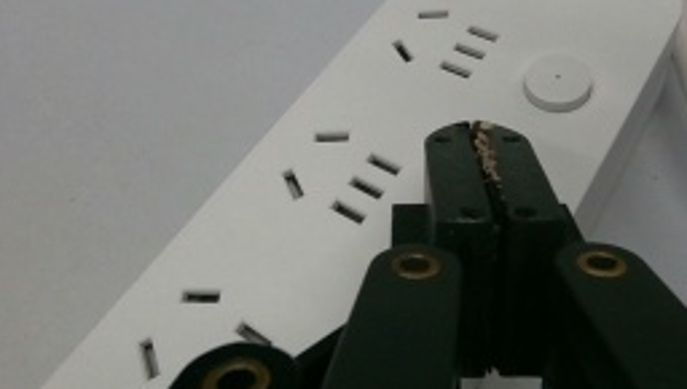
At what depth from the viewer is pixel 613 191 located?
0.137m

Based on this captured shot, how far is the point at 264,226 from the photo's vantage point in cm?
12.0

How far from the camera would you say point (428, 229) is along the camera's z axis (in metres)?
0.087

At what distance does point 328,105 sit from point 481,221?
0.065 metres

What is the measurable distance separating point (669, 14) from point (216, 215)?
111 mm

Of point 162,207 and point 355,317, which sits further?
point 162,207

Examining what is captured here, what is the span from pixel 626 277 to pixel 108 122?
0.546ft

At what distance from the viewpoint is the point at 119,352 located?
0.112 meters

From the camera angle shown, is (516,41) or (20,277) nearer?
(516,41)

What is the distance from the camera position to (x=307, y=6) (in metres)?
0.200

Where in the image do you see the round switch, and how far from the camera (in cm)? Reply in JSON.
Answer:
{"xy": [556, 84], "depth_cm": 12.0}

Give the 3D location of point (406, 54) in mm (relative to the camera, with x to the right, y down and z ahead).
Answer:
(15, -34, 138)

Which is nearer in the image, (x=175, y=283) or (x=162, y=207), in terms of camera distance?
(x=175, y=283)

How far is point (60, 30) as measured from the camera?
0.729 ft

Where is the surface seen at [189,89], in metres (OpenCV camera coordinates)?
(-0.048, -0.033, 0.190)

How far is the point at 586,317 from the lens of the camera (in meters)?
0.061

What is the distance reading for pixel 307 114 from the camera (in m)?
0.133

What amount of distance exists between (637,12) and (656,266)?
60 mm
